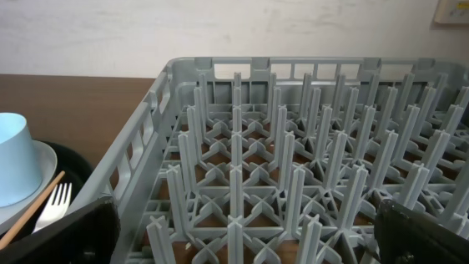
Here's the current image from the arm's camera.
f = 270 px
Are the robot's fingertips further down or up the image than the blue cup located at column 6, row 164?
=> Down
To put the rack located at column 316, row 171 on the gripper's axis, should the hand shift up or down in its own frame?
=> Down
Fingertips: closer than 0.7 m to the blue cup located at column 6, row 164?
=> Yes
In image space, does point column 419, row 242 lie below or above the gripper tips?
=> Below
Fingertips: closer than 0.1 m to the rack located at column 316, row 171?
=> No
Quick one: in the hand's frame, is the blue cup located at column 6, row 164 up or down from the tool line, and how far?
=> Down: 0.083 m
